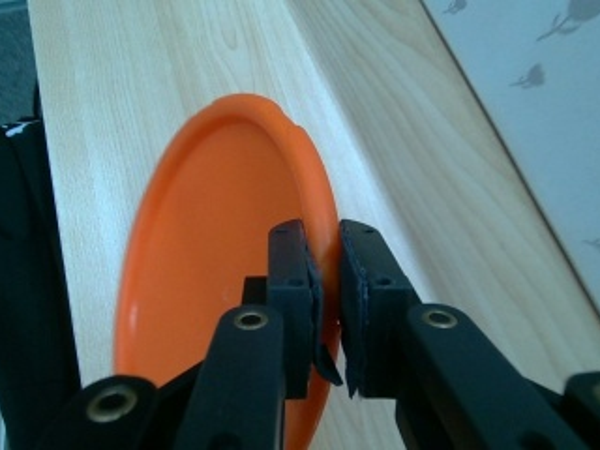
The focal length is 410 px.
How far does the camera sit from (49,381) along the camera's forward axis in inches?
8.71

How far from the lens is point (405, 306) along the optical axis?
0.255 feet

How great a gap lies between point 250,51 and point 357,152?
10.2 centimetres

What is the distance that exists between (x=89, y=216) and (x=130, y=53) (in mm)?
118

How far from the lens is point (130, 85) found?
0.256m

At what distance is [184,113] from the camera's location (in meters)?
0.251

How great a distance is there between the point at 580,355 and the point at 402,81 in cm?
19.1

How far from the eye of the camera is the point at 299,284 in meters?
0.082

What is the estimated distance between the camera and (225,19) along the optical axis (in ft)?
0.926

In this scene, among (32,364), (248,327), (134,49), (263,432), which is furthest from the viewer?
(134,49)

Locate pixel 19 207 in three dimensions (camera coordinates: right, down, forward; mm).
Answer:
(-198, -13, 280)

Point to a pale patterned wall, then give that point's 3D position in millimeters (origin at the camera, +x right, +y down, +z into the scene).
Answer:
[569,122], at (135, -51, 207)

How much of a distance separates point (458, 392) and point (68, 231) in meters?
0.221

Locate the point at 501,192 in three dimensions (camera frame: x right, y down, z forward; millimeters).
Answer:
(121, -20, 248)

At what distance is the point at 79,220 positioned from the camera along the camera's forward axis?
221 mm

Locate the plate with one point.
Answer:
[220,246]

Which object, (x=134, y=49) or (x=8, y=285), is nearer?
(x=8, y=285)

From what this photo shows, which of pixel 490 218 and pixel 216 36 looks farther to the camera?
pixel 216 36

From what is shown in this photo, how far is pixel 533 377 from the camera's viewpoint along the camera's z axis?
0.213 metres
